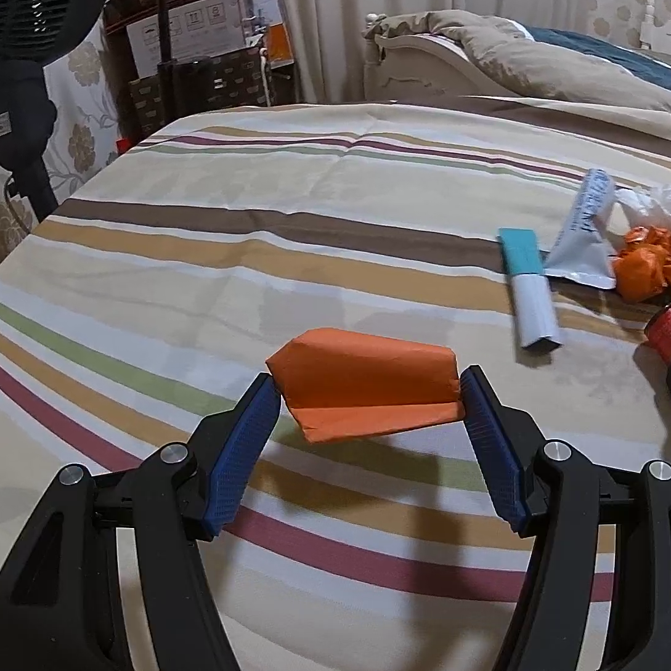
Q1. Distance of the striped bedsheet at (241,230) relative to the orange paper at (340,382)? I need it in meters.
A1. 0.162 m

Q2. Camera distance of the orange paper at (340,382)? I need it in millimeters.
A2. 111 mm

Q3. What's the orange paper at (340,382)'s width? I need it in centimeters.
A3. 3.1 cm

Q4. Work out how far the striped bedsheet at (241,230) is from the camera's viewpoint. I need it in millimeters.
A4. 239 mm

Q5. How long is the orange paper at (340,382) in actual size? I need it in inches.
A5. 2.2 in

